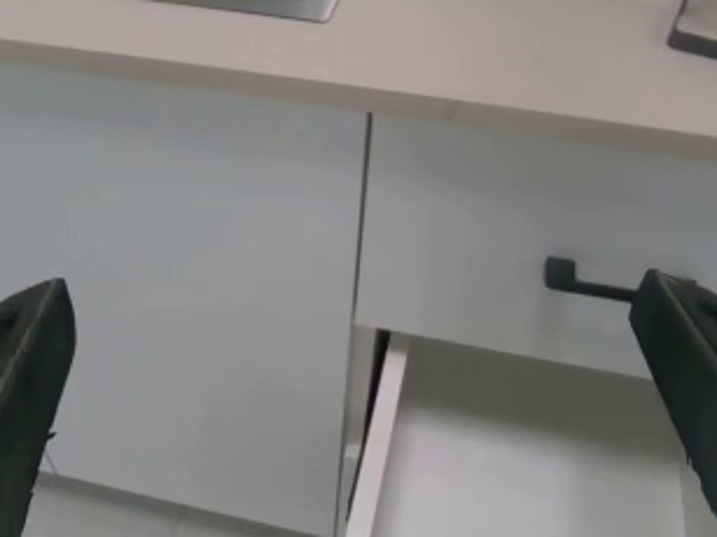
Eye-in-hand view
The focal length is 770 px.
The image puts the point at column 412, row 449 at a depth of 0.700 m.
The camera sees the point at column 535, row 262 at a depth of 0.506 m.
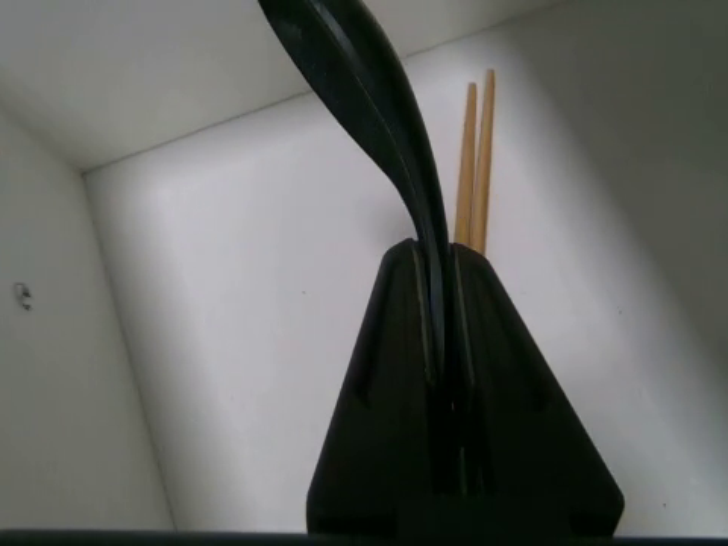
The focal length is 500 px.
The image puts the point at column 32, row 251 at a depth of 0.198 m.
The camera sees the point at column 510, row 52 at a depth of 0.243 m.
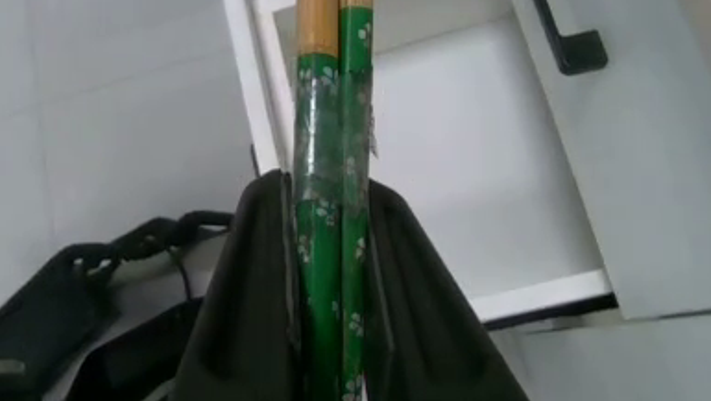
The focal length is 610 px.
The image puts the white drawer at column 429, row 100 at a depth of 0.601 m.
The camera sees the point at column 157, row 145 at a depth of 1.065 m.
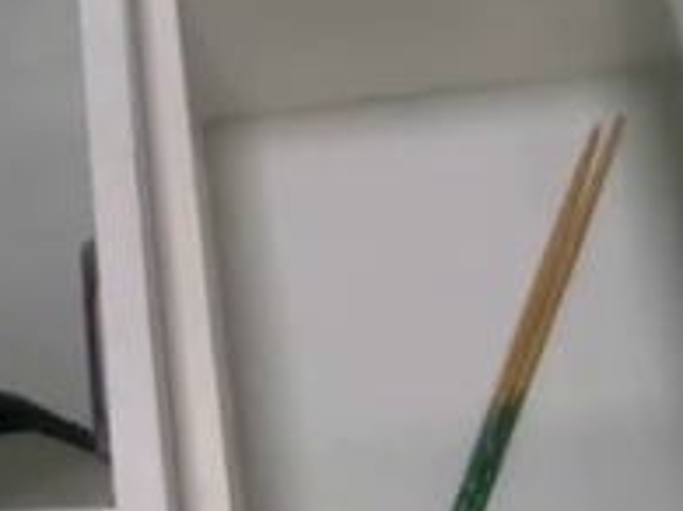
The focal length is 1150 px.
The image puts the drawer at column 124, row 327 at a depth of 0.382 m.
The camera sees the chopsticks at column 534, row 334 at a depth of 0.525 m.
